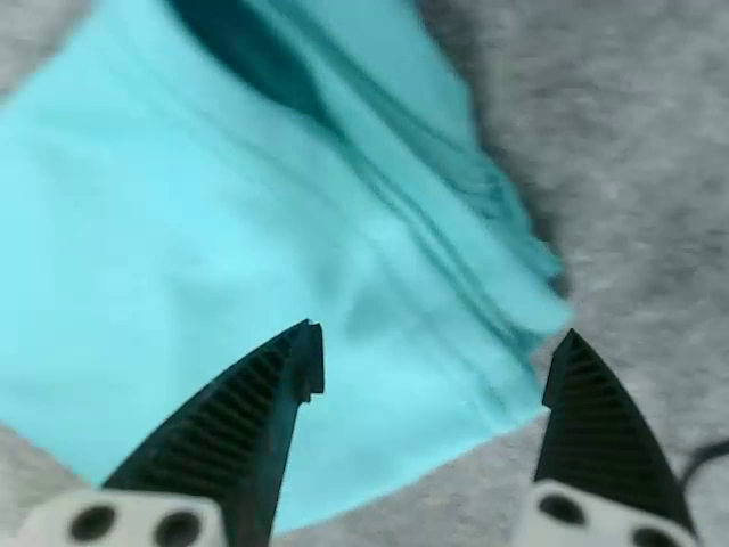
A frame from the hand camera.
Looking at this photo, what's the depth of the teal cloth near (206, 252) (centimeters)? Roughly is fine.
Depth: 16 cm.
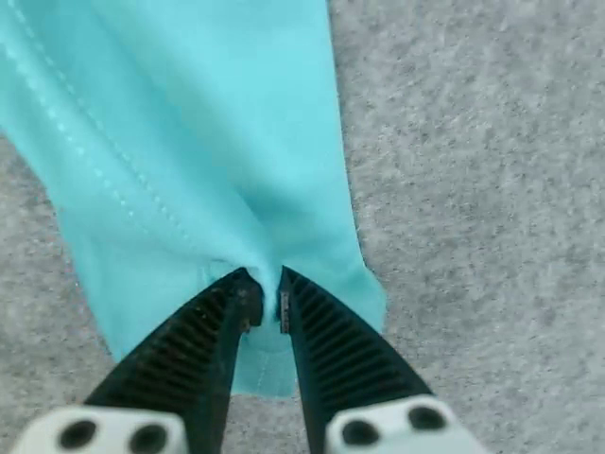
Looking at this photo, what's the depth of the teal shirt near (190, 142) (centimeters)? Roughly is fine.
Depth: 15 cm.
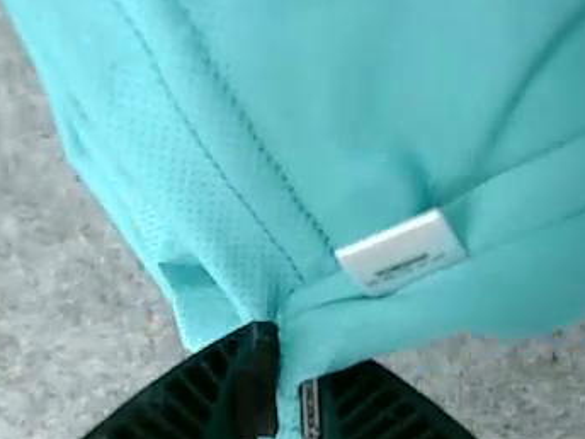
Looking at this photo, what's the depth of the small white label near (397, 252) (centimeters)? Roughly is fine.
Depth: 13 cm.
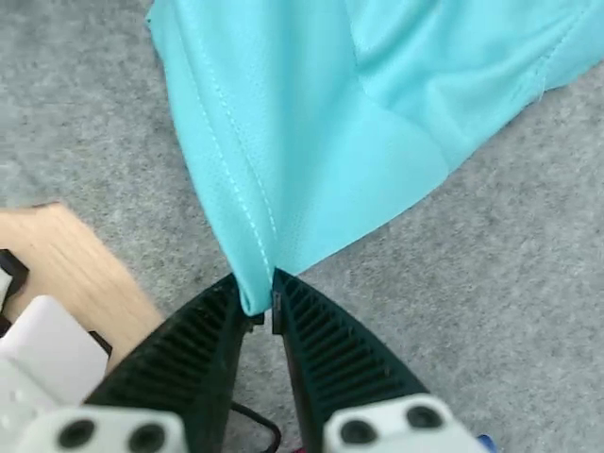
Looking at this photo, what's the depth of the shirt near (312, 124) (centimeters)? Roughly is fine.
Depth: 17 cm.
